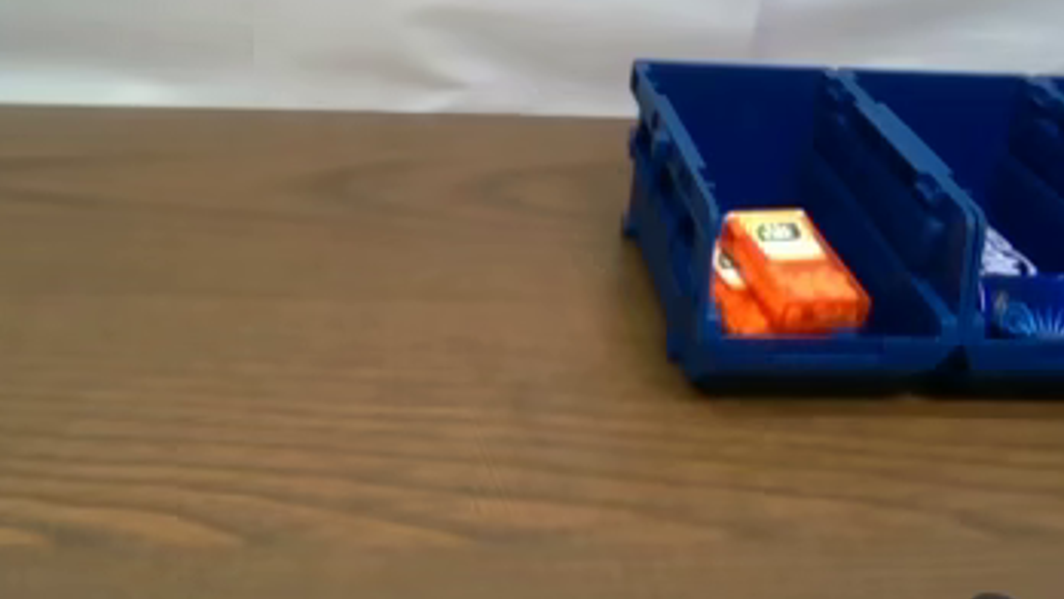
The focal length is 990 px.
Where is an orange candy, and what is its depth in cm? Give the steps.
Pixel: (814, 301)
Edges: (745, 211), (833, 328)
Apparent size = sqrt((833 - 745)^2 + (328 - 211)^2) = 146 px
Real size: about 6.0 cm
Depth = focal length * real size / apparent size = 990 * 6.0 / 146 = 40.7 cm
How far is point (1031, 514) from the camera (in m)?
0.342
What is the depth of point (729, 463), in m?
0.360
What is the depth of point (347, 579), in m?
0.308
